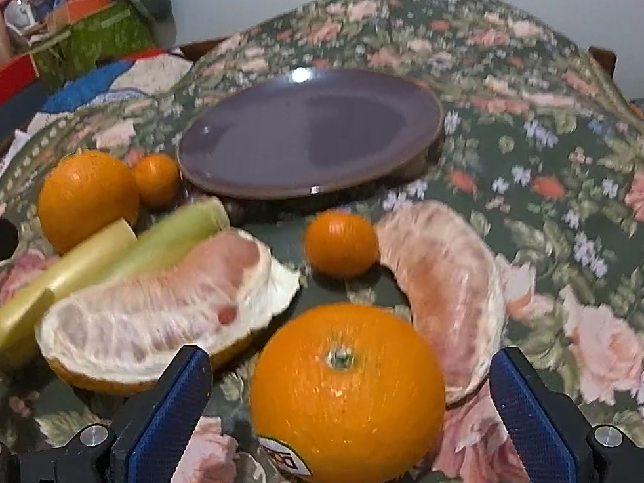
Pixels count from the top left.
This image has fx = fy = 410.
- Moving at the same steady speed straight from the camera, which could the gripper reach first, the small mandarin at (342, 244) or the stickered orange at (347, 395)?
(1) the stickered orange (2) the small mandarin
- (1) the stickered orange
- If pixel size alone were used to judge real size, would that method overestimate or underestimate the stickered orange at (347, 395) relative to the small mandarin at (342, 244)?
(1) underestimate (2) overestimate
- (2) overestimate
